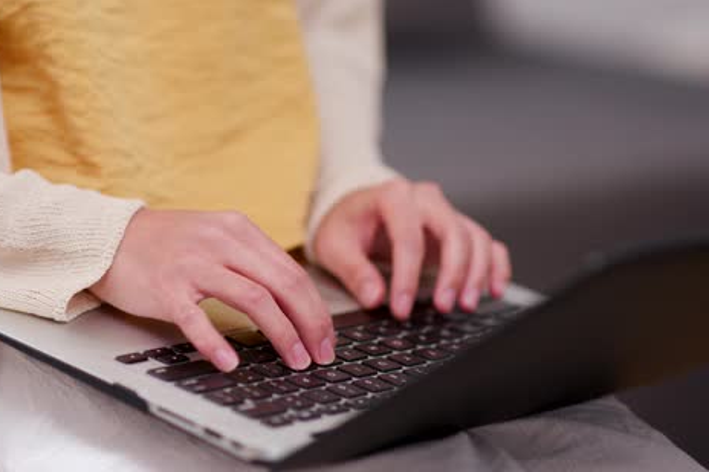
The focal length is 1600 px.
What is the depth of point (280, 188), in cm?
104.8
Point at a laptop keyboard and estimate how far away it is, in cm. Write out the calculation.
Position in the image: (336, 382)
Endpoints: (119, 361), (514, 315)
Span in pixels = √((514 − 119)² + (361 − 315)²) = 398 px
Real span ≈ 20.3 cm
Depth = focal length × real span / span in pixels = 1600 × 20.3 / 398 = 81.6 cm
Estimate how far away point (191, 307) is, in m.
0.808
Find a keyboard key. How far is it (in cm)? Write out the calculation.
Position in the image: (184, 370)
Endpoints: (148, 373), (216, 368)
Span in pixels = √((216 − 148)² + (373 − 368)²) = 68 px
Real span ≈ 3.3 cm
Depth = focal length × real span / span in pixels = 1600 × 3.3 / 68 = 77.6 cm
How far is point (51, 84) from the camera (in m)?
0.957
